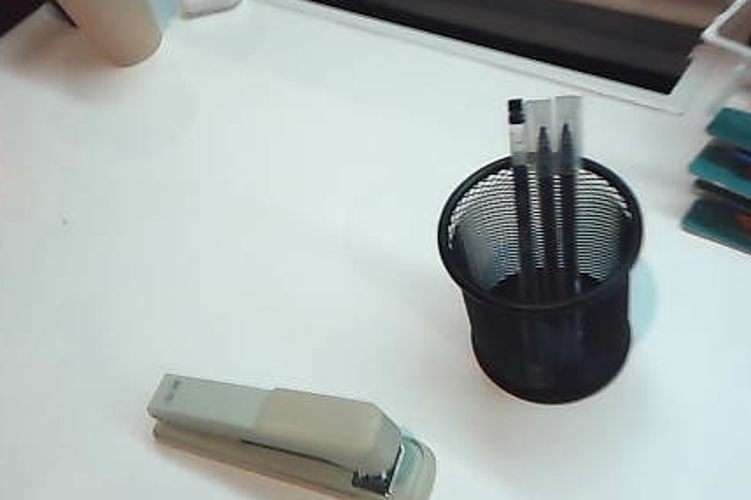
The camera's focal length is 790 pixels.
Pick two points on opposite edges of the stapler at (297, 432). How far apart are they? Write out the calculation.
Actual size ~ 16.0 cm
Opposite edges: (157, 388), (433, 475)
Size in pixels = sqrt((433 - 157)**2 + (475 - 388)**2) = 289 px
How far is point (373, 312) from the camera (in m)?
0.48
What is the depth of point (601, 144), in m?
0.51
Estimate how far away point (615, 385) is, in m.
0.41
